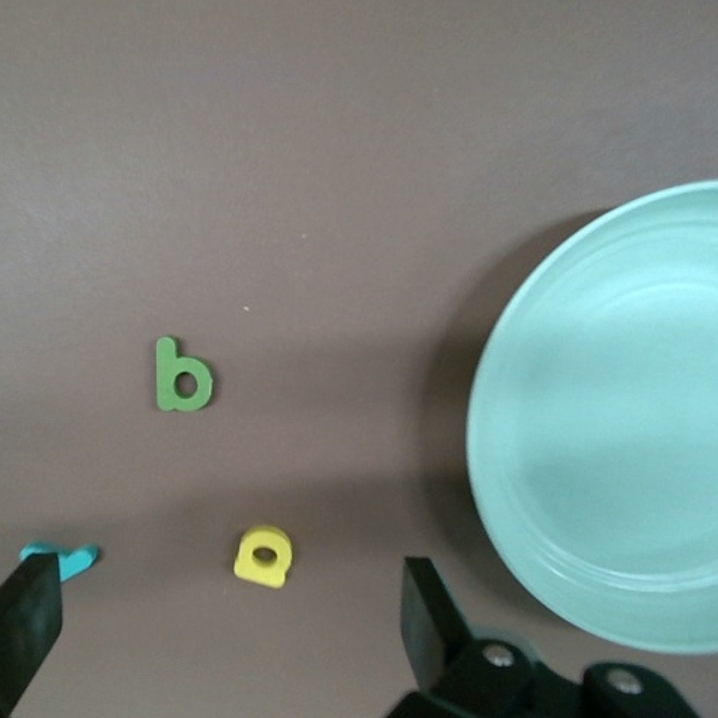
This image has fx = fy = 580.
Measured left/right from the fingertips, the blue plate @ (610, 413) sits 160 mm right.
The up/down move of the end effector in its own frame that lines it up with the blue plate is 25 mm up.
Looking down the gripper's axis, the fingertips are behind the blue plate by 95 mm.
